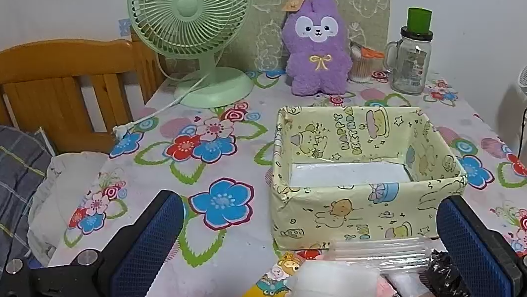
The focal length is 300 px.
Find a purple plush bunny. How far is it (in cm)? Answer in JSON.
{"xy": [314, 32], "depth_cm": 61.8}
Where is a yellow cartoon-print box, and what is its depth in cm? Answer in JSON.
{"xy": [309, 216], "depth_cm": 27.2}
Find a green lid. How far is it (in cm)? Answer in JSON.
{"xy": [419, 17], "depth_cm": 58.5}
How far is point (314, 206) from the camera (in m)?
0.26
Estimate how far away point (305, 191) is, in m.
0.26
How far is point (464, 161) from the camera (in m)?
0.45
